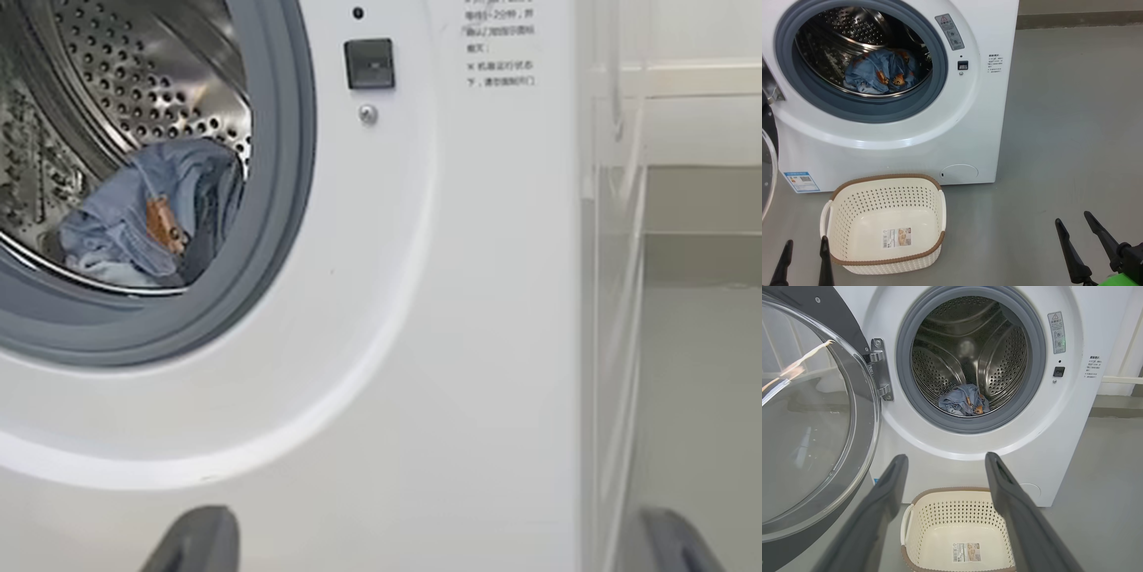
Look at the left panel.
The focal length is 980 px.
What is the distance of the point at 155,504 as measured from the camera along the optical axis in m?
0.566

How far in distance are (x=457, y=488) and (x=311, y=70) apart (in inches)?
8.60

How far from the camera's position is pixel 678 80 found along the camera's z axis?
1134 millimetres

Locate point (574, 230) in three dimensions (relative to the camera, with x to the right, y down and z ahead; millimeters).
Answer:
(84, -24, 420)

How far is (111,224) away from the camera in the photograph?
0.623 metres

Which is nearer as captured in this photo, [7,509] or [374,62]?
[374,62]

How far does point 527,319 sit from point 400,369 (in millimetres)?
70

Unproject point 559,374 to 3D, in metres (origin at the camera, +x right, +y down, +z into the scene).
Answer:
(0.083, 0.041, 0.448)

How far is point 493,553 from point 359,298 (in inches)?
6.11

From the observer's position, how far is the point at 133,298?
599 mm

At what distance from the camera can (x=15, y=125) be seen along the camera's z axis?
76.3 cm

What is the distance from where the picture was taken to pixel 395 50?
423 mm

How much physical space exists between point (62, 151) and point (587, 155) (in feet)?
1.688

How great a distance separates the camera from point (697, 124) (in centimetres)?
120.9

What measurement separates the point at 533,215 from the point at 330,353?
13.9 centimetres

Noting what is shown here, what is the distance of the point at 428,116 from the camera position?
0.428 meters

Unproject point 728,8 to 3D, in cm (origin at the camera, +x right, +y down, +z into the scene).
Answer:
(39.9, -31.6, 112.9)

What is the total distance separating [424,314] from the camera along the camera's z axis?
45.7cm
